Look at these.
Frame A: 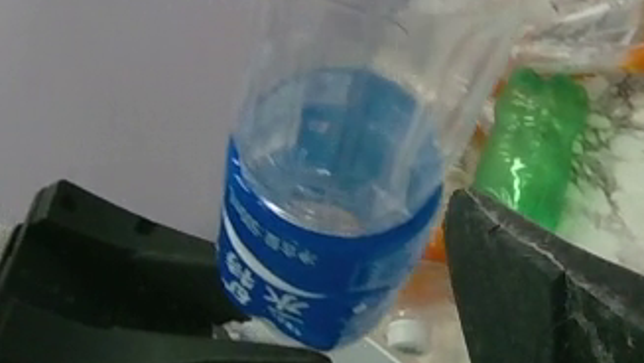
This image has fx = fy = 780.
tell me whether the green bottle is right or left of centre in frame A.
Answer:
right
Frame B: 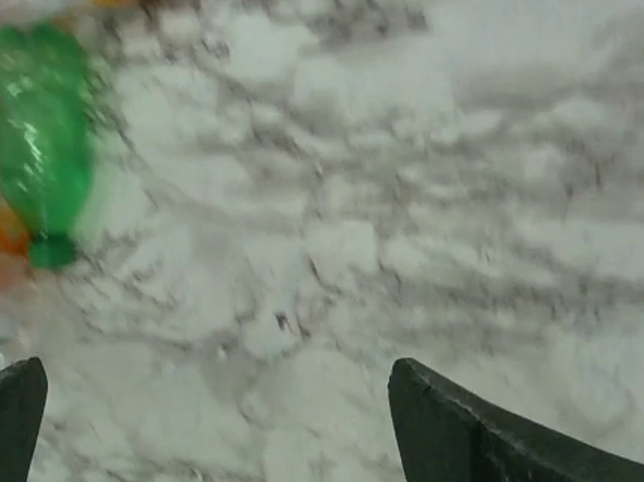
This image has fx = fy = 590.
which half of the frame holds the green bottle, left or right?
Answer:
left
